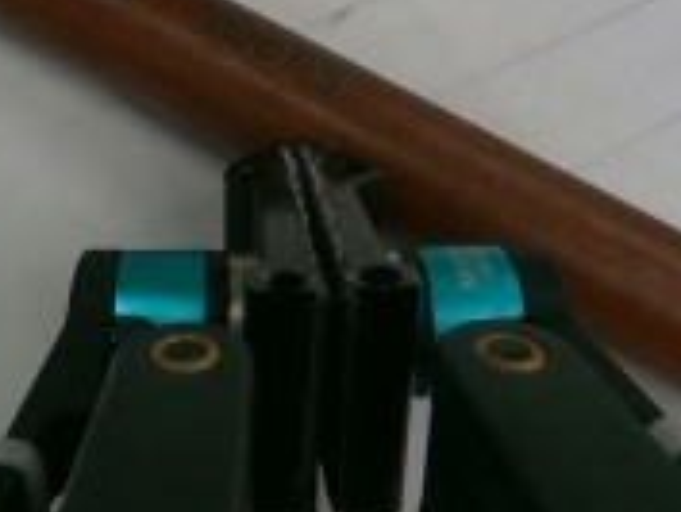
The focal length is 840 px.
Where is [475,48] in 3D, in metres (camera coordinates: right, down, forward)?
(0.026, -0.041, 0.166)

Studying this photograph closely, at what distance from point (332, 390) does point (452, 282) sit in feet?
0.05

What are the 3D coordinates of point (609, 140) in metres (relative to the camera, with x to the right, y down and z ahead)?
(0.049, -0.022, 0.165)

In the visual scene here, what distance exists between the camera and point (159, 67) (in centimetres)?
13.3

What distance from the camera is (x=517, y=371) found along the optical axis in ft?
0.24

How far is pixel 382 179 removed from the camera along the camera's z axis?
11.2 cm

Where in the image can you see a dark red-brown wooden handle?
(394, 163)

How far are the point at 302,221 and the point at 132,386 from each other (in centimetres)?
3.3

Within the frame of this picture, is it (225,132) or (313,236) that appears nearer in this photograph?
(313,236)

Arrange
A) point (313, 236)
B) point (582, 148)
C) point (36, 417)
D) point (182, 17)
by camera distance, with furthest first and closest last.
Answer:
point (582, 148)
point (182, 17)
point (313, 236)
point (36, 417)

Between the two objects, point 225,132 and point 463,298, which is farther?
point 225,132

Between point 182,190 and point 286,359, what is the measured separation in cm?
6.8

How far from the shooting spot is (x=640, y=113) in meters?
0.17

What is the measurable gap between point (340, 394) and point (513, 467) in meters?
0.03

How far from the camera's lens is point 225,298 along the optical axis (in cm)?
8.6

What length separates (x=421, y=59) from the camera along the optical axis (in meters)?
0.16

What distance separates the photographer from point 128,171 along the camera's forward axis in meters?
0.14

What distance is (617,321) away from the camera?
13.5 centimetres
